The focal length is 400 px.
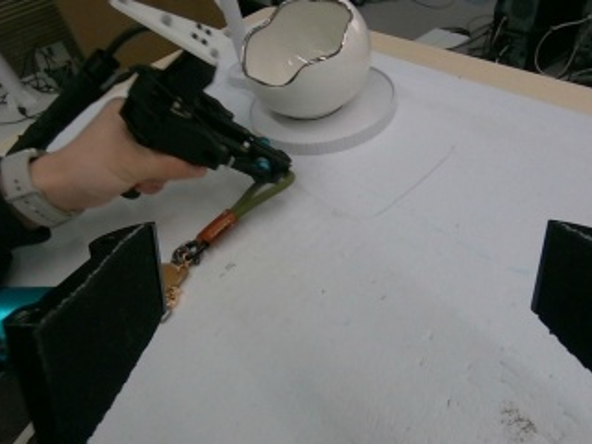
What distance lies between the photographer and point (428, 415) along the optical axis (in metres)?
0.229

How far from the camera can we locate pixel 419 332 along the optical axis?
26.4cm

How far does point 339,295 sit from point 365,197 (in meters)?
0.103

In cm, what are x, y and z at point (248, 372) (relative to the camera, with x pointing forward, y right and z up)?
(26.8, -3.1, -10.0)

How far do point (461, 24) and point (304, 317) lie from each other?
6.752ft

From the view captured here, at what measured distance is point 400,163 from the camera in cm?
37.9

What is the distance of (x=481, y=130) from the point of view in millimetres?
387

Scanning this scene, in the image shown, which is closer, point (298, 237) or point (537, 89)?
point (298, 237)

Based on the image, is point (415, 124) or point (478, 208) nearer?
point (478, 208)

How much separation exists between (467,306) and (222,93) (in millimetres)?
417

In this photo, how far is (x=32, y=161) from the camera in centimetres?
32.1

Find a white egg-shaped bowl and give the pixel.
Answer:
[306, 56]

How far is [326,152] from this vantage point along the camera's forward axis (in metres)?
0.409

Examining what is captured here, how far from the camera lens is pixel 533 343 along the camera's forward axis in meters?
0.244

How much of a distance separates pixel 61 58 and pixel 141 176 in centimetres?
275.0

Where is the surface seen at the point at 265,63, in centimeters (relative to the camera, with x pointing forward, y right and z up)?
(43.5, -3.3, 17.1)

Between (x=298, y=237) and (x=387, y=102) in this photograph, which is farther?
(x=387, y=102)

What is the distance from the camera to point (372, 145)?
40.5 centimetres
